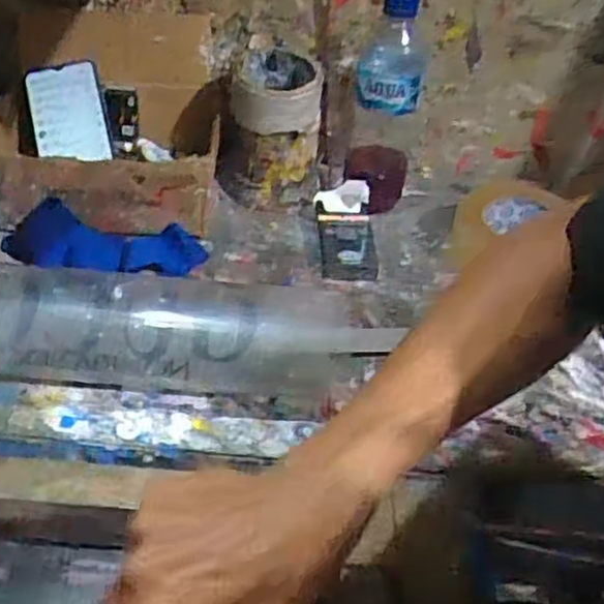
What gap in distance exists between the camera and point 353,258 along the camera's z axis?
2.333 ft

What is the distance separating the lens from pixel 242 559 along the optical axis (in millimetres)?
343

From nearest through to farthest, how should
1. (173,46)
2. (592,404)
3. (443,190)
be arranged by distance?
1. (592,404)
2. (173,46)
3. (443,190)

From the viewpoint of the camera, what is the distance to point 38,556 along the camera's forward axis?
477 millimetres

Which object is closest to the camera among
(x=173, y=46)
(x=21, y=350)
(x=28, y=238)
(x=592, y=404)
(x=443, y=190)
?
(x=21, y=350)

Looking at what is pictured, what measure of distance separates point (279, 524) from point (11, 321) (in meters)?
0.288

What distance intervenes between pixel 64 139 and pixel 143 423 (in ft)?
1.017

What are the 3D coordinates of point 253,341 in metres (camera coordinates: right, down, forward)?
(-0.036, 0.030, 0.566)

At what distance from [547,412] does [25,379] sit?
0.408m

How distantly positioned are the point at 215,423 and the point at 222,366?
0.050 m

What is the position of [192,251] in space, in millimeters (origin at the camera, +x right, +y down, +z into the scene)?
(-104, -48, 712)

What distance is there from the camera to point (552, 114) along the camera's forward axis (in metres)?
0.811

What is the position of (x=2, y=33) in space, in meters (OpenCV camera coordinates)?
(-0.304, -0.273, 0.737)

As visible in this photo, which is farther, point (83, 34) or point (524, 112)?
point (524, 112)

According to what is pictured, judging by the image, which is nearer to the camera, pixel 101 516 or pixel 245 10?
pixel 101 516

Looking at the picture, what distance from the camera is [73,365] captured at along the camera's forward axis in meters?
0.548

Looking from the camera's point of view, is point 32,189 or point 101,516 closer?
point 101,516

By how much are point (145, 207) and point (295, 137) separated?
16.0 centimetres

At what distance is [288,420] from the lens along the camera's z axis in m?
0.587

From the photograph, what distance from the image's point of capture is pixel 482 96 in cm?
79.7

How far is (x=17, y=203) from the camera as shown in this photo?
68.0cm

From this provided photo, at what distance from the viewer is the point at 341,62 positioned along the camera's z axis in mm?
769

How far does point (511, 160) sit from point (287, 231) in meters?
0.281
